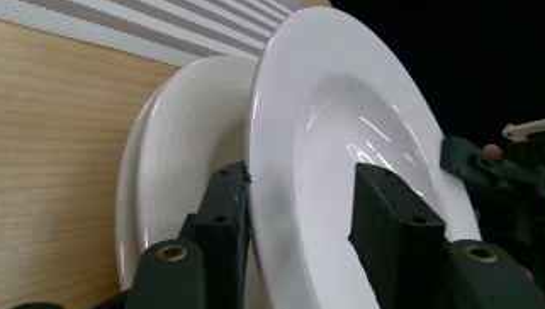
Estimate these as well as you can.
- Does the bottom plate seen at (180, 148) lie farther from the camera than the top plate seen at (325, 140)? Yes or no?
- No
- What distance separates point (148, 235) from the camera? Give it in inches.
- Roughly 3.5in from the viewpoint.
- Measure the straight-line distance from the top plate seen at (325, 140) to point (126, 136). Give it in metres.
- They're about 0.098m apart.
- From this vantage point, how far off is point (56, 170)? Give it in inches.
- 5.2in, roughly.
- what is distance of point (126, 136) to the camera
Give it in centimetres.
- 16.6cm, roughly.
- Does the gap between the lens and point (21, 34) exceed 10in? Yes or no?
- No
